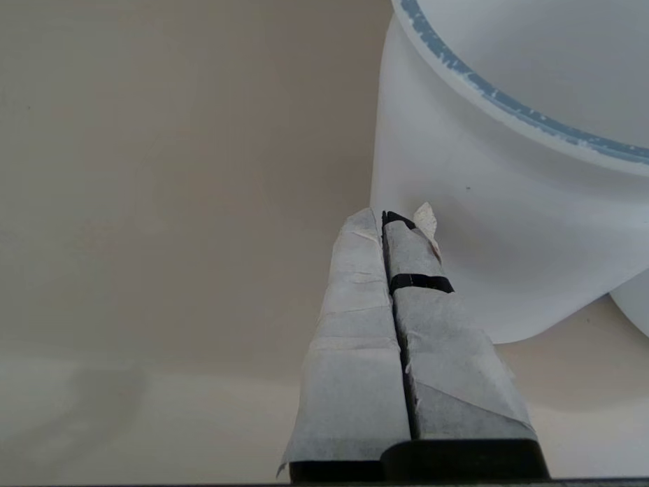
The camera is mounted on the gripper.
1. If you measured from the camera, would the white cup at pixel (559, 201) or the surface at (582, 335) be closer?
white cup at pixel (559, 201)
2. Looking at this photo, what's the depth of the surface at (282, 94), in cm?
25.9
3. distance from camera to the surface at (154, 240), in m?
0.218
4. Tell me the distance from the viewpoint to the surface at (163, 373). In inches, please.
7.4
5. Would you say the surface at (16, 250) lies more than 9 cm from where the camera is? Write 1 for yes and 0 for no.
1
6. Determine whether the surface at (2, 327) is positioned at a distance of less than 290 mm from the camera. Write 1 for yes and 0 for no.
1
